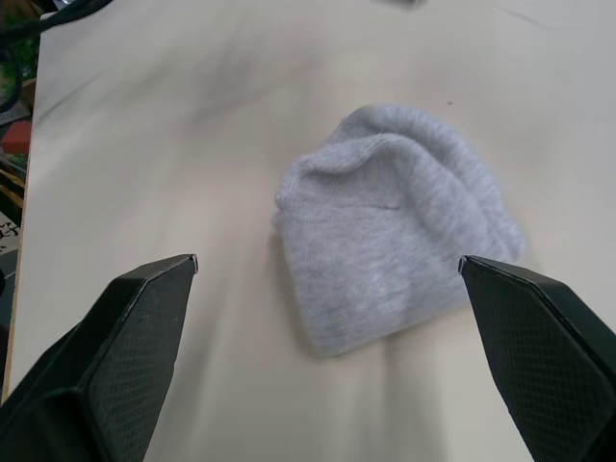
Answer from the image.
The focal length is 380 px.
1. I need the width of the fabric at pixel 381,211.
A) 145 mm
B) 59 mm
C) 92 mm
C)
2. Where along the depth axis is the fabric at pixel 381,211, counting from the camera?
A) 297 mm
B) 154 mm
B)
